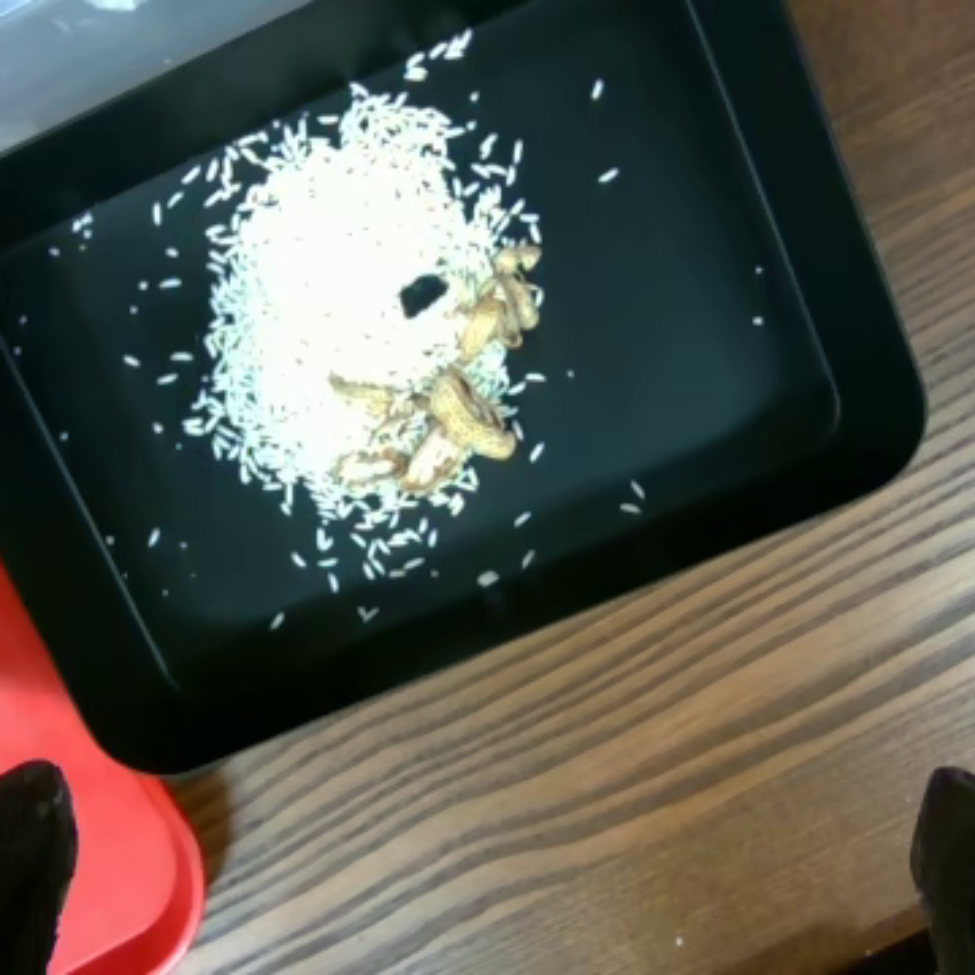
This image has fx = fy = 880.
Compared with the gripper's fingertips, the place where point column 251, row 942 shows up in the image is lower.
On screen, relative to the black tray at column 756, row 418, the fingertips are lower.
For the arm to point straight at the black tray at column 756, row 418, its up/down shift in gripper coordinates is 2.8 centimetres down.
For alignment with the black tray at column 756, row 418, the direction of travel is right.
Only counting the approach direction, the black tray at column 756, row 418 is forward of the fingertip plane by 20.0 centimetres.
